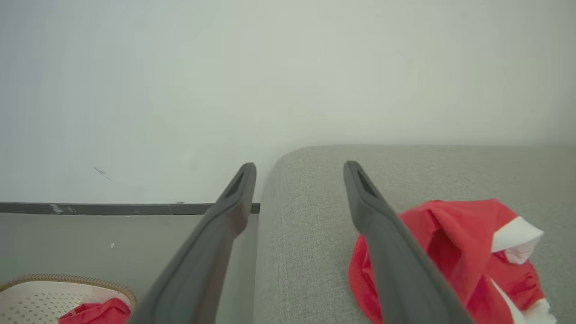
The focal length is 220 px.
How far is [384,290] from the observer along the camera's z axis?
6.6 cm

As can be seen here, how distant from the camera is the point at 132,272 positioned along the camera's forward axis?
53.0 centimetres

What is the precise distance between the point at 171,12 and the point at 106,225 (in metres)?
0.608

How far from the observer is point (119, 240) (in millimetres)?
595

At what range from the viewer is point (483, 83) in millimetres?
458

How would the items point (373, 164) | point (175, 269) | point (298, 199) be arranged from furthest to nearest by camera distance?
point (373, 164) > point (298, 199) > point (175, 269)

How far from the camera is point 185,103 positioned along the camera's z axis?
0.477 m

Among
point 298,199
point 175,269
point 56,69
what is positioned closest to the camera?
point 175,269

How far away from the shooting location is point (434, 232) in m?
0.130

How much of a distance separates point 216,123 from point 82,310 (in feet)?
1.416

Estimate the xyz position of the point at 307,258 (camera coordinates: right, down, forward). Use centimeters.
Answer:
(2.0, 10.3, 23.9)

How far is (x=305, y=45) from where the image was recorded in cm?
41.4

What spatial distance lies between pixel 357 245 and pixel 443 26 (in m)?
0.428

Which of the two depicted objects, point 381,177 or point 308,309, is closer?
point 308,309

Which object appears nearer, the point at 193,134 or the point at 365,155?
the point at 365,155

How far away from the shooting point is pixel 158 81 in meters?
0.447

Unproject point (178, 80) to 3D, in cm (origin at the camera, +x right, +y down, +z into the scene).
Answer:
(-22.3, -16.5, 44.7)

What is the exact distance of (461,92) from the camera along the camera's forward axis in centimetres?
47.0

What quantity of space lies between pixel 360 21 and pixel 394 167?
26.4 cm

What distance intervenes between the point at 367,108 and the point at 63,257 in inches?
33.07

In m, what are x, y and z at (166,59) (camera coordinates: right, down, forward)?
(-0.236, -0.197, 0.423)

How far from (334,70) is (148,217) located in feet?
2.161

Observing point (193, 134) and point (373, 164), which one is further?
point (193, 134)
